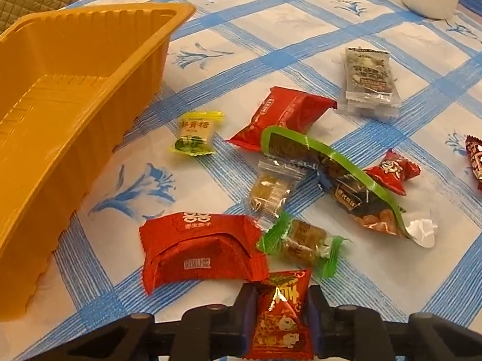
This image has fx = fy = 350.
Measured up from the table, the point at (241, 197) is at 0.0 centimetres.
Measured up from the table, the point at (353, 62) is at 2.0 centimetres.
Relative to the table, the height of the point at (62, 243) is 0.0 centimetres.
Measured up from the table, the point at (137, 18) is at 5.7 centimetres.
